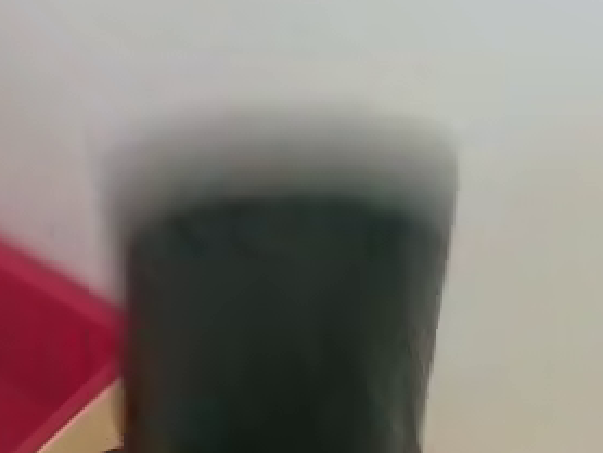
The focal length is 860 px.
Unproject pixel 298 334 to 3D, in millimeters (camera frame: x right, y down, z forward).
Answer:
(-1, 15, 119)

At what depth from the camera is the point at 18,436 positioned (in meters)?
0.367

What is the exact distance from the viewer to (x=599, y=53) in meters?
0.256

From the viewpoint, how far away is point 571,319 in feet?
0.968

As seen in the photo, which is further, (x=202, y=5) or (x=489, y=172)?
(x=202, y=5)

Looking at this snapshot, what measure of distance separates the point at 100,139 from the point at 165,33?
5.8 cm

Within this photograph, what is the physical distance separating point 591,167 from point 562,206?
1.6 centimetres

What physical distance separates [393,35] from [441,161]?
0.044 metres

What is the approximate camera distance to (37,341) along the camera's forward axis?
37.2 cm

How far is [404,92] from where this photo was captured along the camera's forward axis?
0.951 ft

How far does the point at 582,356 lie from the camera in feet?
0.982

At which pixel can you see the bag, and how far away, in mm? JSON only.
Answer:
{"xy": [283, 382], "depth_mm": 119}

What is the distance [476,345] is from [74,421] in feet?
0.489

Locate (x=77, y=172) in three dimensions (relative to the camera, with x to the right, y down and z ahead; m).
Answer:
(-0.097, -0.023, 0.366)

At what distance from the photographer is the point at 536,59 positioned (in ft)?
0.870

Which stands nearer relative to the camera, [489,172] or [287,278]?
[287,278]

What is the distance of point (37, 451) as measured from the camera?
28.2 centimetres
